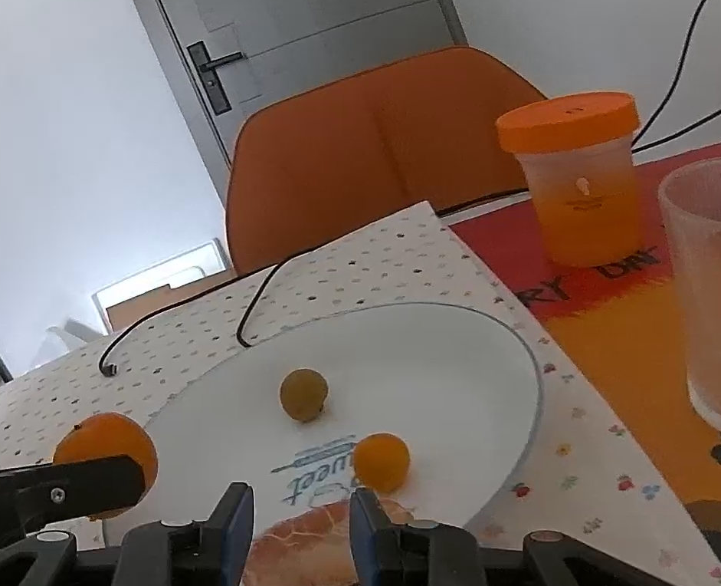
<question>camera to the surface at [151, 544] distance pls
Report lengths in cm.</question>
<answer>8.0 cm</answer>
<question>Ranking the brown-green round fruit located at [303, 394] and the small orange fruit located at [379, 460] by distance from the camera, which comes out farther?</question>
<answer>the brown-green round fruit</answer>
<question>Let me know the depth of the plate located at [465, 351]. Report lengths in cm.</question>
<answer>27.8 cm</answer>
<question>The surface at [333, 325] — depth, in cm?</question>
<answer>33.7 cm</answer>
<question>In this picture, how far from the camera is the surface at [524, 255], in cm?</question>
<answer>43.4 cm</answer>
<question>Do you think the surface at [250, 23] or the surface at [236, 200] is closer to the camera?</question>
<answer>the surface at [236, 200]</answer>
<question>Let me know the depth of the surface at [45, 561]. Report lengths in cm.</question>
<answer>7.1 cm</answer>
